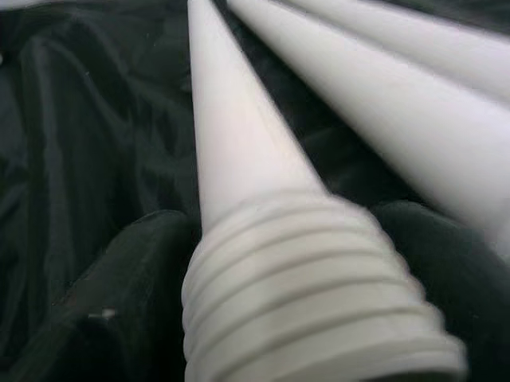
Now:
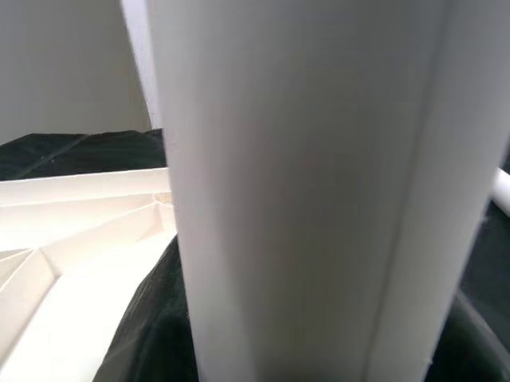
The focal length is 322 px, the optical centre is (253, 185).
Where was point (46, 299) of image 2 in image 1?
out of view
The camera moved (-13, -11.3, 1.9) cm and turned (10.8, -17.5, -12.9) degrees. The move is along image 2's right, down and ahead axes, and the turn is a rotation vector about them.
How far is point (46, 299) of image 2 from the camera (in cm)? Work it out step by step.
In image 1: out of view, so can't triangulate
Estimated depth ≈ 23.3 cm
